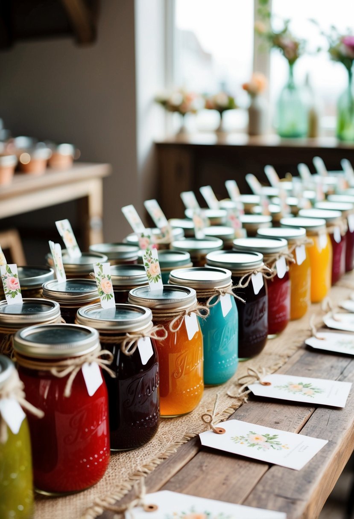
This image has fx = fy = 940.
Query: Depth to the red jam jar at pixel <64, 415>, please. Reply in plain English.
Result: The z-distance from the camera to the red jam jar at pixel <64, 415> is 31.7 in.
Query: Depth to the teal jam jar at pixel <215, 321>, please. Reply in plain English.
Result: The z-distance from the camera to the teal jam jar at pixel <215, 321> is 40.6 in.
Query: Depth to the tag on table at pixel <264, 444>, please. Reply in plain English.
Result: The z-distance from the camera to the tag on table at pixel <264, 444> is 36.1 in.
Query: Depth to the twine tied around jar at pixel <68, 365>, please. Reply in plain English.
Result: The z-distance from the camera to the twine tied around jar at pixel <68, 365> is 31.5 in.
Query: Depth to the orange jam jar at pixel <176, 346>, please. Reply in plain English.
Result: The z-distance from the camera to the orange jam jar at pixel <176, 346> is 37.4 in.
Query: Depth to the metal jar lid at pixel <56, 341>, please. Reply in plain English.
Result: The z-distance from the camera to the metal jar lid at pixel <56, 341> is 32.2 in.
